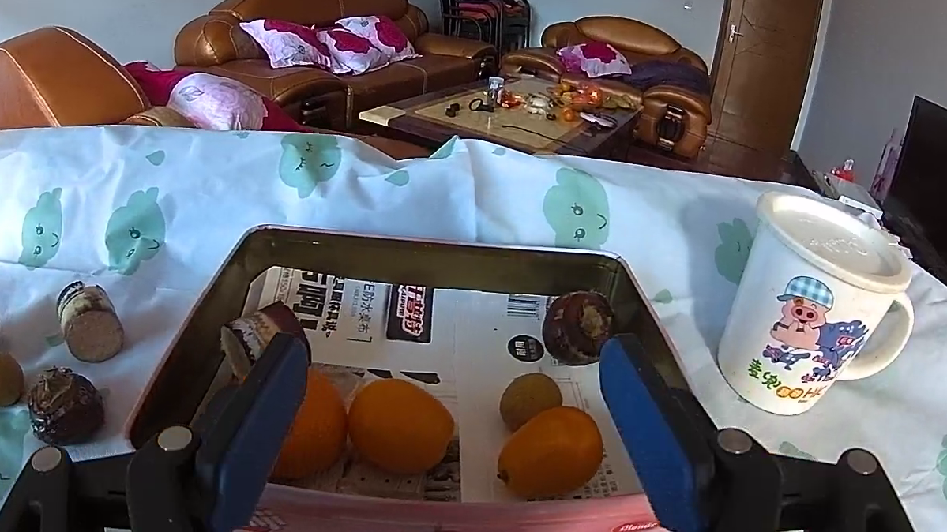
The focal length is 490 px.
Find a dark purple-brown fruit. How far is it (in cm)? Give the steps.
Location: (579, 322)
Edges: (578, 291), (578, 365)
Size in pixels = 365 − 291 = 74 px
Actual size ≈ 3.7 cm
Distance from the camera = focal length × actual size / size in pixels = 490 × 3.7 / 74 = 24.5 cm
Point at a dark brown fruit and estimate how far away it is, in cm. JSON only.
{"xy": [65, 407], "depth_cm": 14.1}
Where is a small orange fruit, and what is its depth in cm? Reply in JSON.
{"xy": [399, 425], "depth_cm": 16.0}
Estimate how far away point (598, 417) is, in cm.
20.3
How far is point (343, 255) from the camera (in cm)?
25.2
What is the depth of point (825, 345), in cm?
17.5
